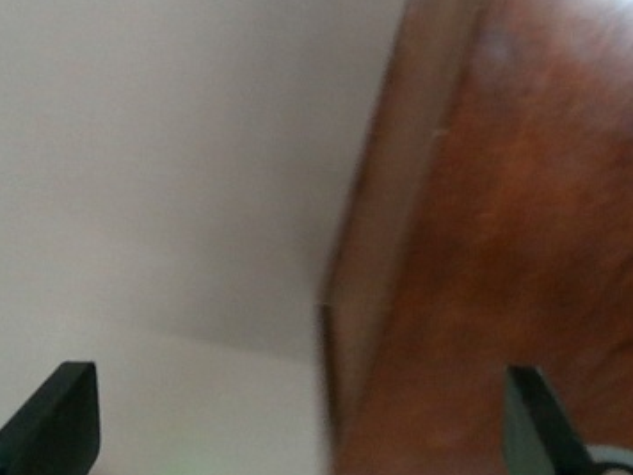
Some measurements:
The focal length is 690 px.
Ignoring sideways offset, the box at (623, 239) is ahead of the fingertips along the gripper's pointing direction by 0.214 metres.
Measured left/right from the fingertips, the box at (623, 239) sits 0.164 metres right.
